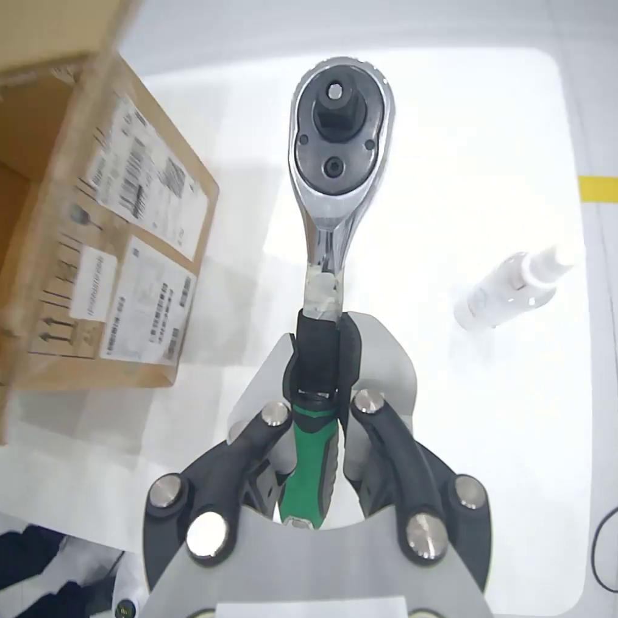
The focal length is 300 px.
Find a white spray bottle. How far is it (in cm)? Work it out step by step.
Pixel: (511, 292)
Edge pixels: (495, 268), (531, 310)
Size in the image = √((531 - 495)² + (310 - 268)²) = 55 px
Real size ≈ 3.8 cm
Depth = focal length · real size / size in the image = 300 · 3.8 / 55 = 20.7 cm
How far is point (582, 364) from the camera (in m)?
0.263
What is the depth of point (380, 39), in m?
1.119
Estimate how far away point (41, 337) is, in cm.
16.9
